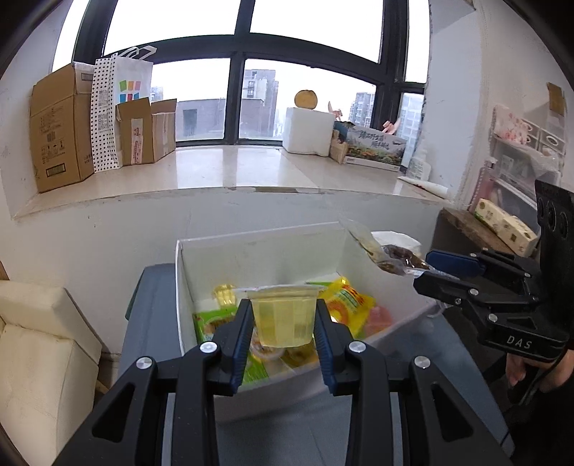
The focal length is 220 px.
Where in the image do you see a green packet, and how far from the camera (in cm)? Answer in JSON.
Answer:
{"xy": [208, 322], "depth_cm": 28.2}

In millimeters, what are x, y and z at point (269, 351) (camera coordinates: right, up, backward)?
(-16, -120, -234)

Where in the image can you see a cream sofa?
[43,344]

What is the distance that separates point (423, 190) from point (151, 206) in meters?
0.839

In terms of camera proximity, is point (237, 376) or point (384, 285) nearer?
point (237, 376)

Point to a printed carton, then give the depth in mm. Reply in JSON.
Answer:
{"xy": [377, 147], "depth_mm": 740}

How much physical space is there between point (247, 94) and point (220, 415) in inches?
40.18

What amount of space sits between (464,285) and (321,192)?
39.1 cm

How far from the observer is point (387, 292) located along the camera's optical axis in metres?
0.308

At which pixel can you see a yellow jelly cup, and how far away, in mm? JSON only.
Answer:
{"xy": [283, 315], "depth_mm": 104}

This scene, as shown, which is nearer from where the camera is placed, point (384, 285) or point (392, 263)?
point (392, 263)

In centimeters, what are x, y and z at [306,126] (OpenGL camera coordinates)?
(8.5, 44.2, -71.3)

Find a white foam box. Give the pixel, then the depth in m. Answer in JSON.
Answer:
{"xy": [310, 130], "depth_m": 0.724}

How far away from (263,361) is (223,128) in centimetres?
90.6

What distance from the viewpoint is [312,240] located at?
0.354 m

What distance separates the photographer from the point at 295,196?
1.511ft

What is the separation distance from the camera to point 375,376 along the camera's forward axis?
2.37 inches

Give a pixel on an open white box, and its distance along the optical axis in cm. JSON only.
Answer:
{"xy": [258, 251], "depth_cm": 32.5}

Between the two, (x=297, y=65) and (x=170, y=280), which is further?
(x=297, y=65)

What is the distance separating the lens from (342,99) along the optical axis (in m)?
0.854

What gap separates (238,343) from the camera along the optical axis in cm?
8.2

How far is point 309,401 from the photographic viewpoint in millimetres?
223

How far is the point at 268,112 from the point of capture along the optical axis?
838mm
